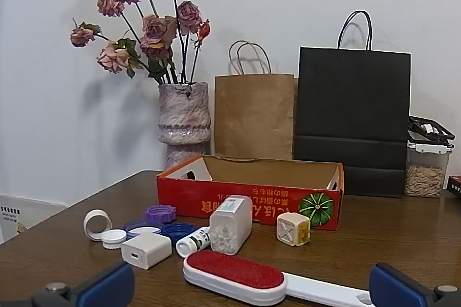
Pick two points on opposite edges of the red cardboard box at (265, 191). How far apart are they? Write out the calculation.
True size ≈ 32.4 cm
Edge pixels: (157, 184), (342, 197)
Size in pixels = sqrt((342 - 157)^2 + (197 - 184)^2) = 185 px
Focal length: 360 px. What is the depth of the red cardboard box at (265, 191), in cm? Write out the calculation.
Distance = focal length * true size / size in pixels = 360 * 32.4 / 185 = 63.0 cm
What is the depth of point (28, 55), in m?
1.026
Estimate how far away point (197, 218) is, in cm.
63.3
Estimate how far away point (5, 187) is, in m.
1.188
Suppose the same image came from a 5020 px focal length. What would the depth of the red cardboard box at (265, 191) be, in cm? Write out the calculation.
Distance = focal length * true size / size in pixels = 5020 * 32.4 / 185 = 879.2 cm
